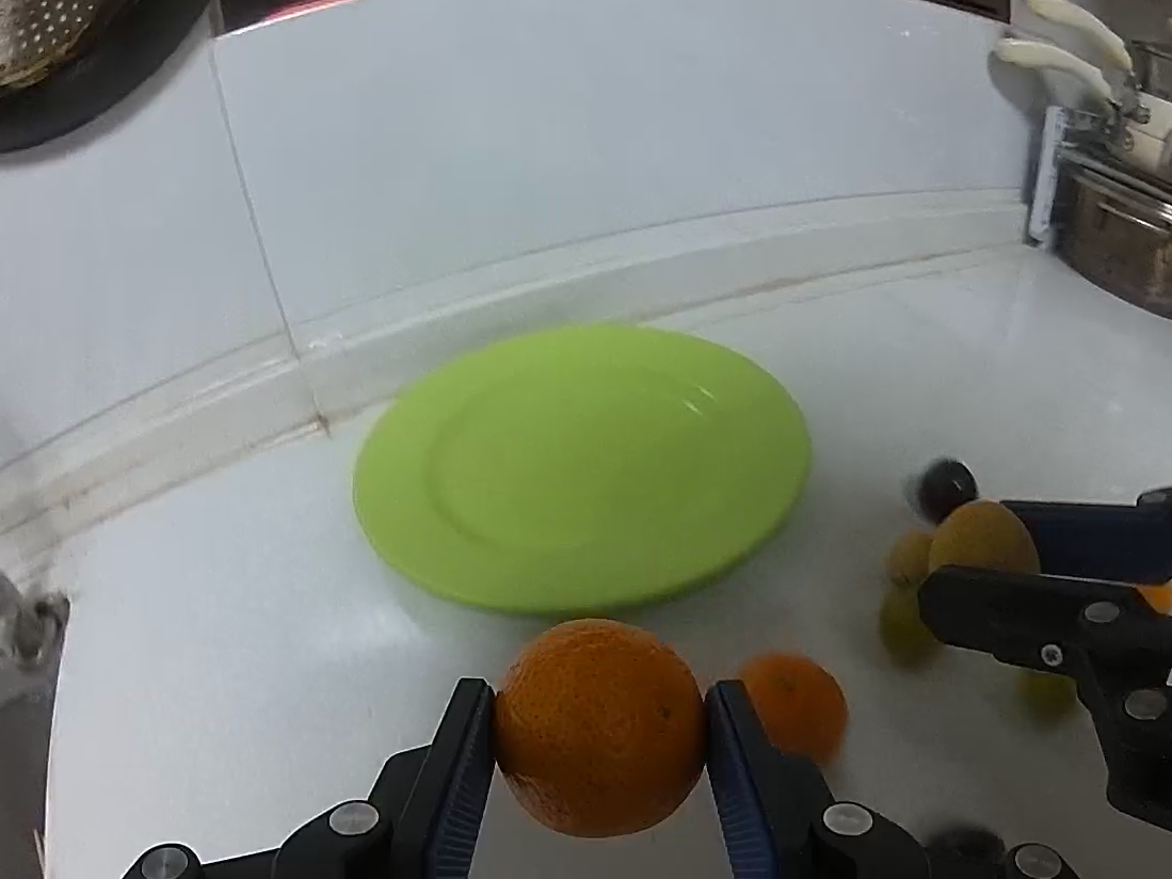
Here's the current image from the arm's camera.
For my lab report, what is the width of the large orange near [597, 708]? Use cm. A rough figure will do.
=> 3 cm
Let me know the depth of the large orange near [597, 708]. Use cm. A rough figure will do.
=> 10 cm
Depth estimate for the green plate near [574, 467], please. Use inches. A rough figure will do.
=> 12 in
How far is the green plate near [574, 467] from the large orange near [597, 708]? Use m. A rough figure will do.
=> 0.22 m
